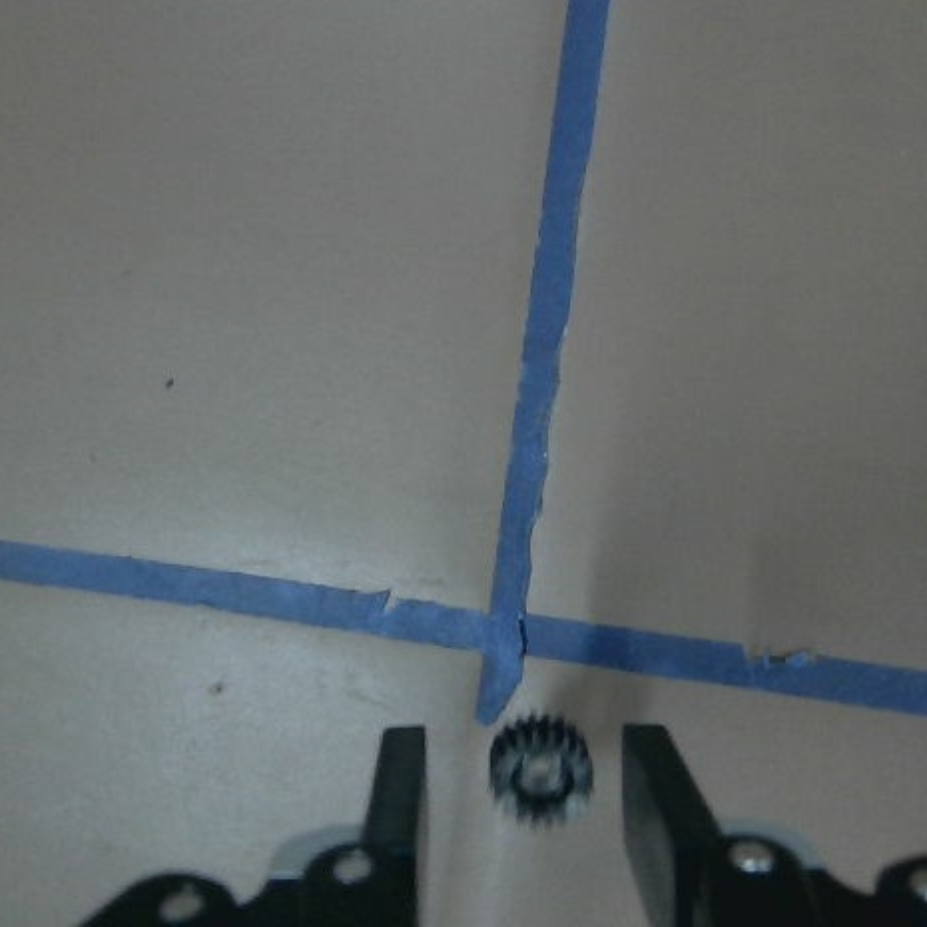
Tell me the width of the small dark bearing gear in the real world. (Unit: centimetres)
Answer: 2.3 centimeters
